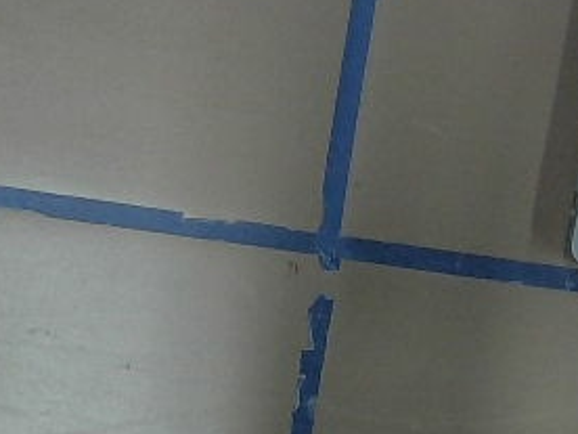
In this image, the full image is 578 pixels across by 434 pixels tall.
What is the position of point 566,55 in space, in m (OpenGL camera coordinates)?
(0.114, 0.066, -0.415)

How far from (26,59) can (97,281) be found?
97 mm

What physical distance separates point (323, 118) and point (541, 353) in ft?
0.45

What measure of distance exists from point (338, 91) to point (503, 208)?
86mm

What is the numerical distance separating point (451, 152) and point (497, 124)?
0.02 m

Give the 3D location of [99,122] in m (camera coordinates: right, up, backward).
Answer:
(-0.079, 0.039, -0.409)

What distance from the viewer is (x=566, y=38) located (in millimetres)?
414

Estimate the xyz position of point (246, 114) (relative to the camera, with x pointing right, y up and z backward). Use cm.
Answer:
(-1.8, 4.3, -41.1)

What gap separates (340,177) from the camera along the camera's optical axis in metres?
0.41

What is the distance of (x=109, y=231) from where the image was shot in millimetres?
413

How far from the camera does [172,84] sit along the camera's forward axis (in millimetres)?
410

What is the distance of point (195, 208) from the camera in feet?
1.36

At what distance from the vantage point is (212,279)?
416mm

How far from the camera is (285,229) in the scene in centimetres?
41.5

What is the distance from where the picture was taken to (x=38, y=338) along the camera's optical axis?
1.360 ft

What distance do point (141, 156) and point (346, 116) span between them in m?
0.09

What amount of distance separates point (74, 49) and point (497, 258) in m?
0.20

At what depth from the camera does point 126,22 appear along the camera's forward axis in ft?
1.34
